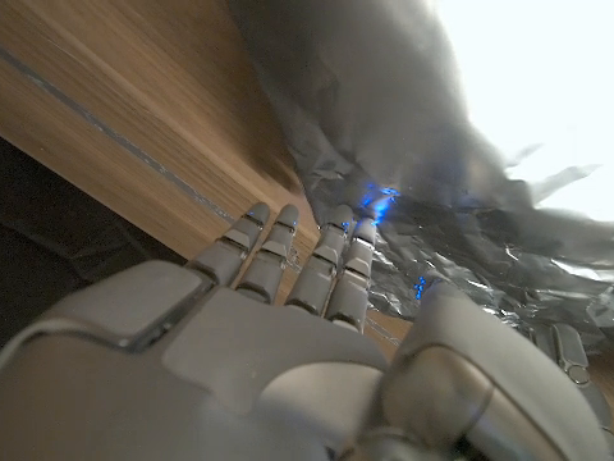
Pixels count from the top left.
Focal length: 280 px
[request] Which lies at a shorter distance from the camera: the foil at [479, 167] or point [555, 63]?
[reply] point [555, 63]
[request] I need to know which is nearer the camera, point [108, 190] or point [257, 124].
[reply] point [257, 124]
[request] Has point [546, 227] got more than 80 mm of space between it and the camera? True or false?
[reply] true
[request] Report the depth value at point [88, 41]. Give it in mm. Digits only.
[reply] 186
[request] Where along the depth axis is point [289, 60], counting from the camera, in mm? Digits only.
[reply] 123
